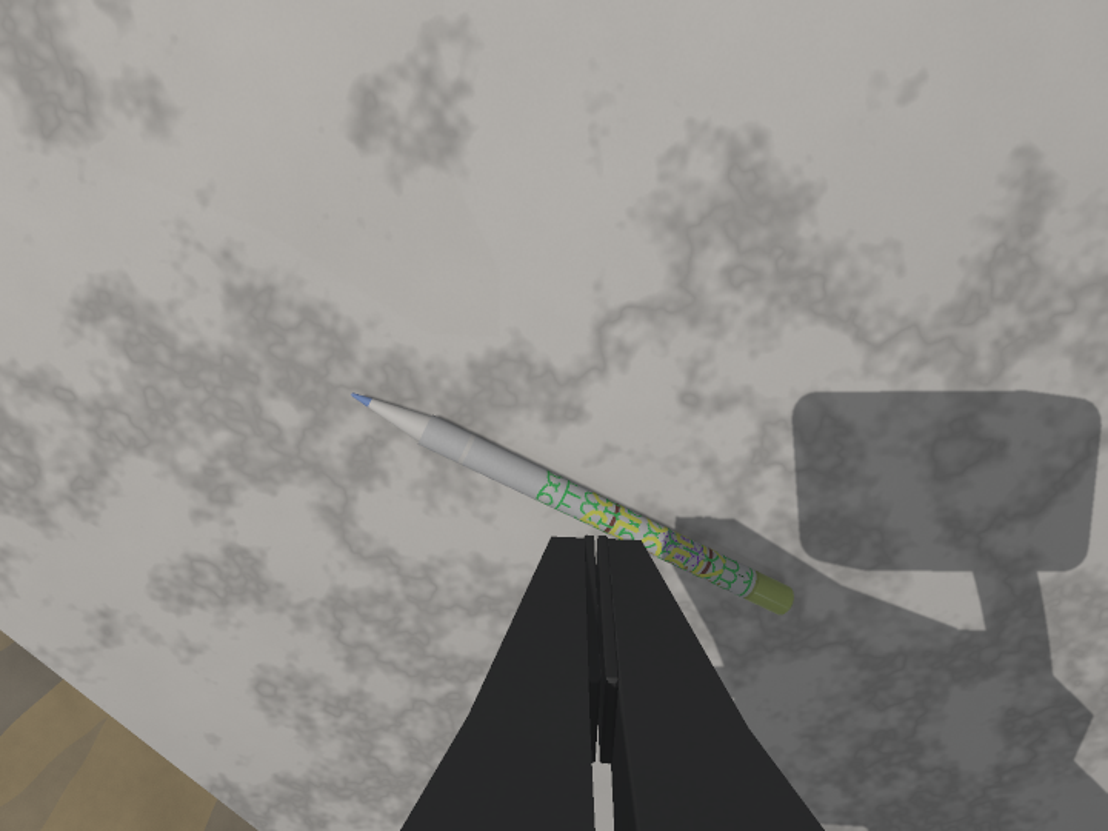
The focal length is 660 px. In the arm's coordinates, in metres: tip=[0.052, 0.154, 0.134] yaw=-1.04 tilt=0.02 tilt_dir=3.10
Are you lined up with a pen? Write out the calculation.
Pen: pixel (585, 505)
Where the gripper would land: (591, 427)
Gap right in the image ≈ -0.001 m
Gap up in the image ≈ -0.020 m
Image right, in the arm's axes = (cos(yaw), sin(yaw)) = (cos(-1.04), sin(-1.04)) = (0.506, -0.862)
Image up, in the arm's axes = (-sin(yaw), cos(yaw)) = (0.862, 0.506)
Move = gap right × image right + gap up × image up = -0.001 × (0.506, -0.862) + (-0.020) × (0.862, 0.506) = (-0.018, -0.009) m
New position = tip + move = (0.052, 0.154) + (-0.018, -0.009) = (0.034, 0.145) m
Distance to move = √((-0.018)² + (-0.009)²) = 0.02012 m
Lined up (within 0.02 m)? 0.02012 ≥ 0.02, so no
